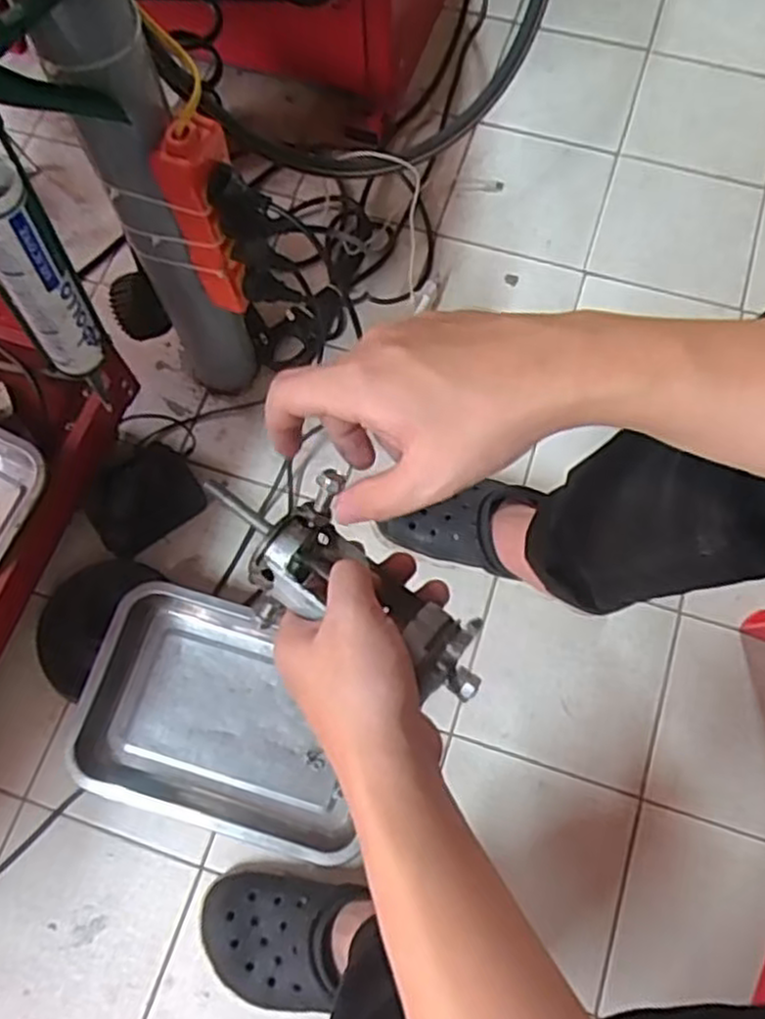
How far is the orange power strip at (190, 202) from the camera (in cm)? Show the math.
Edge pixels: (196, 112), (236, 315)
True span ≈ 18.1 cm
Span in pixels = √((236 − 196)² + (315 − 112)²) = 207 px
Focal length ≈ 750 px
Depth = focal length × true span ÷ span in pixels = 750 × 18.1 ÷ 207 = 65.6 cm
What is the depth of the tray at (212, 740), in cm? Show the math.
Edge pixels: (68, 749), (356, 843)
True span ≈ 31.3 cm
Span in pixels = √((356 − 68)² + (843 − 749)²) = 303 px
Depth = focal length × true span ÷ span in pixels = 750 × 31.3 ÷ 303 = 77.5 cm
